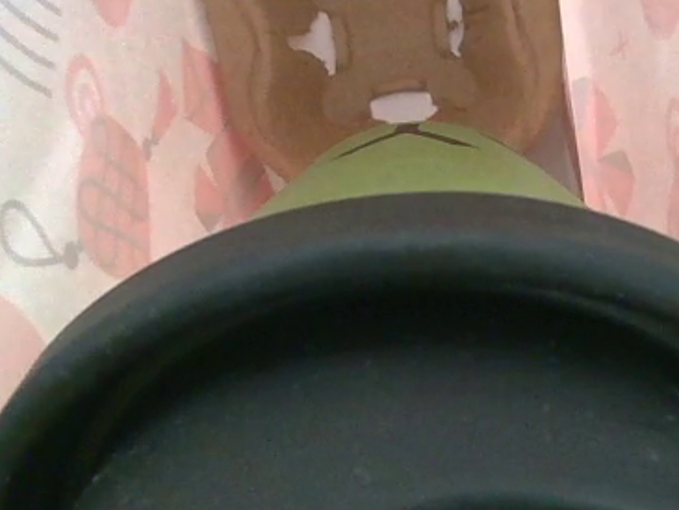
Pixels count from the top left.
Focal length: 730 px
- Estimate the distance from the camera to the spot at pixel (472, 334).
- 5.5 centimetres
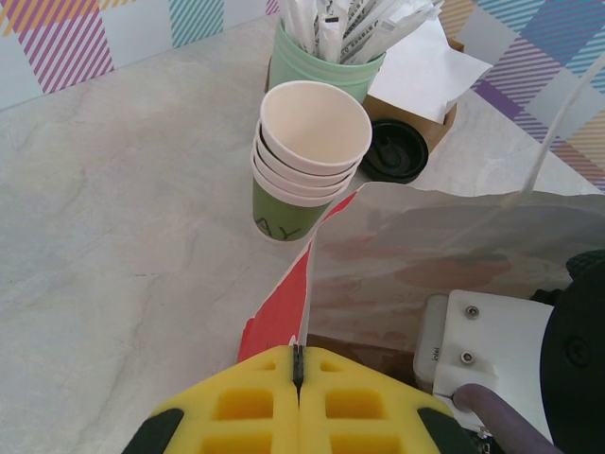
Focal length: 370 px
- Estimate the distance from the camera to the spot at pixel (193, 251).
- 37.7 centimetres
